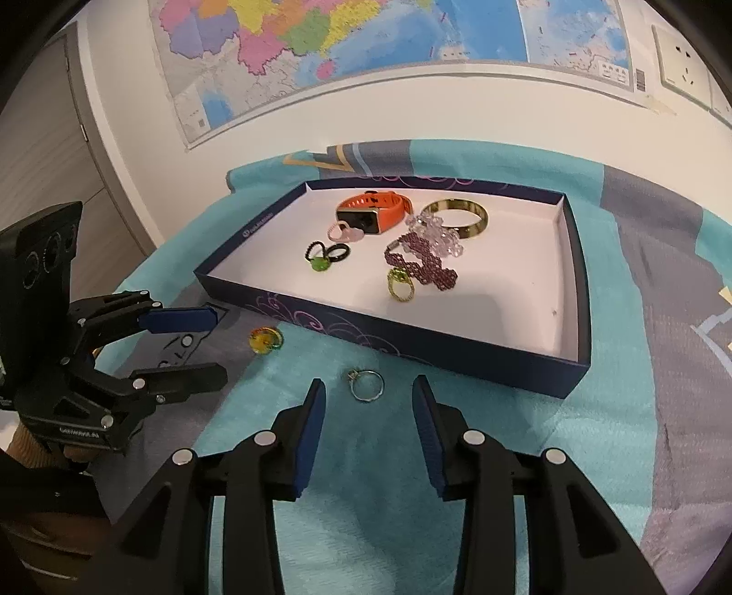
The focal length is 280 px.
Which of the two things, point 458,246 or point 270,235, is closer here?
point 458,246

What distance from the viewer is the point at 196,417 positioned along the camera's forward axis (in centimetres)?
15.3

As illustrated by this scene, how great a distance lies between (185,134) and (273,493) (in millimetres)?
828

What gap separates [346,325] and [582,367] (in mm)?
121

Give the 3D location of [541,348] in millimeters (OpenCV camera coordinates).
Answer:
(98, 18, 135)

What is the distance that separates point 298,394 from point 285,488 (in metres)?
0.092

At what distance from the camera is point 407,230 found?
9.38 inches

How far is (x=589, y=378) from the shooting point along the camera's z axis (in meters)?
0.114

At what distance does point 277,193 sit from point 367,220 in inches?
10.63

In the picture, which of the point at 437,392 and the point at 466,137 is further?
the point at 466,137

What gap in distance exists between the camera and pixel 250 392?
160 millimetres

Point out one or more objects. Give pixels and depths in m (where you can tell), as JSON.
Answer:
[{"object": "dark blue tray", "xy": [411, 338], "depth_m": 0.134}, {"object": "orange watch", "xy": [375, 210], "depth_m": 0.227}, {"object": "purple beaded chain", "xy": [421, 265]}, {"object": "silver ring", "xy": [366, 386]}, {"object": "yellow ring", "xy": [265, 341]}, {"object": "gold bangle", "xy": [457, 215]}]

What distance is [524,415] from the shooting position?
11.4cm

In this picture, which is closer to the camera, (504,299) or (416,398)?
(416,398)

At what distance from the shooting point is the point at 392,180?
26.8 cm

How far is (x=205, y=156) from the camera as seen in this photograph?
541 mm

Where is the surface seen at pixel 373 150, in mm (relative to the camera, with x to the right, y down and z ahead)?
(9, -236, 348)

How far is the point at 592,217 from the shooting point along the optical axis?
20.1 centimetres
